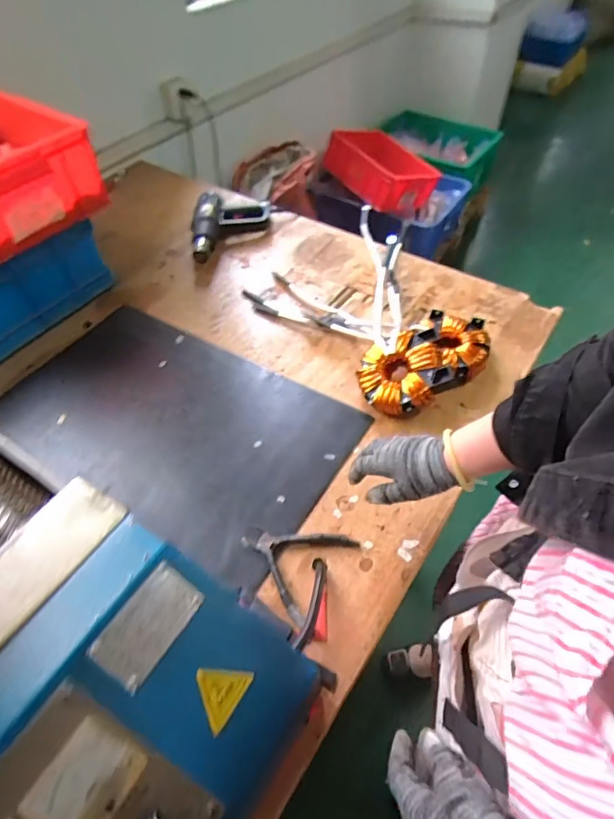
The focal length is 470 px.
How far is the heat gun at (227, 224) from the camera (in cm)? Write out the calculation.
Edge pixels: (191, 223), (270, 223)
Real span across the line of sight ≈ 18.1 cm
Span in the image = 270 - 191 = 79 px
Distance from the camera = focal length · real span / span in the image = 470 · 18.1 / 79 = 107.7 cm
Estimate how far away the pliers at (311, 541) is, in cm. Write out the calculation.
Edge pixels: (358, 541), (294, 624)
Real span across the line of sight ≈ 14.1 cm
Span in the image = √((358 - 294)² + (624 - 541)²) = 105 px
Distance from the camera = focal length · real span / span in the image = 470 · 14.1 / 105 = 63.1 cm
